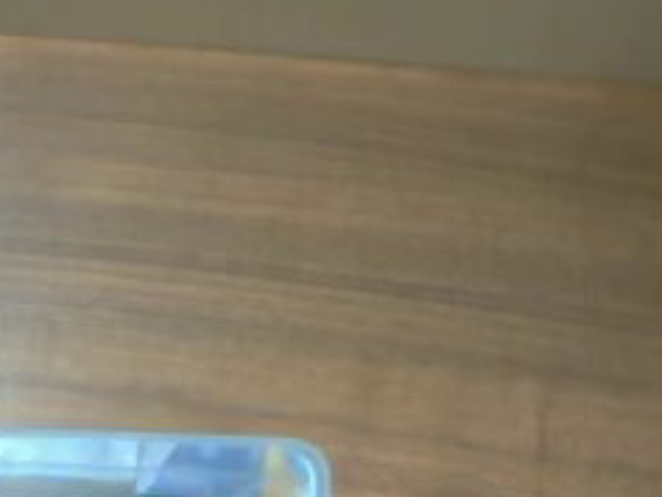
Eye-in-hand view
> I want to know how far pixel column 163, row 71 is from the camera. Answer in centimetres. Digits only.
74.9
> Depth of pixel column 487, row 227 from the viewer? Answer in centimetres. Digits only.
64.9
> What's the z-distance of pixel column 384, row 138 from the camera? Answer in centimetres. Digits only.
70.4
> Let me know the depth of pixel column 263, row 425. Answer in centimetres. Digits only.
55.3
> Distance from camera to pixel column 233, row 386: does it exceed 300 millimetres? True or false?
True.
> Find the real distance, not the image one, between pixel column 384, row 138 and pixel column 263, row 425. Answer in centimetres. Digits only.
25.7
